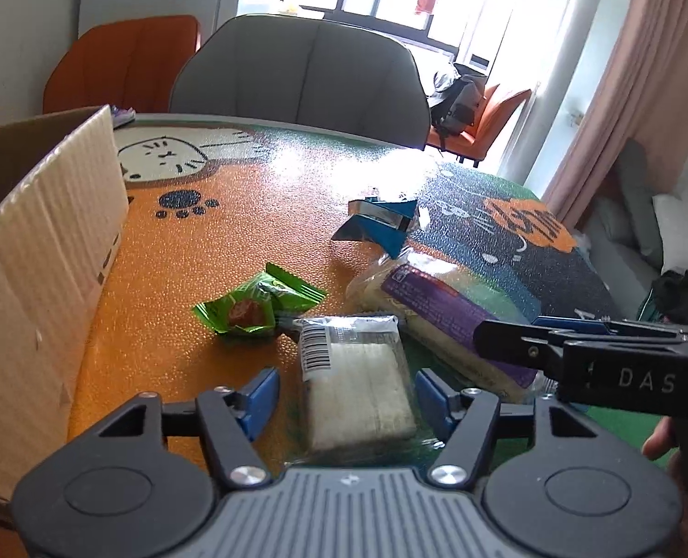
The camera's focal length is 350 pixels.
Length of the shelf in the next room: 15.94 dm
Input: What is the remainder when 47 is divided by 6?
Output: 5.
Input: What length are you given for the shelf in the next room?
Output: The shelf in the next room is 15.94 dm long.
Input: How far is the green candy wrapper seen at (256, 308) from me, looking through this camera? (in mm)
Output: 165
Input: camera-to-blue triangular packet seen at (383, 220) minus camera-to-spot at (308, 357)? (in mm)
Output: 72
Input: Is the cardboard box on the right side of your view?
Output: No, it's on the left.
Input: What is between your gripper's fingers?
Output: A clear-wrapped, pale rectangular packet.
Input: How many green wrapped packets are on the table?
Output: One.
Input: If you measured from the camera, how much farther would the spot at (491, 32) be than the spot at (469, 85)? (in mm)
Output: 665
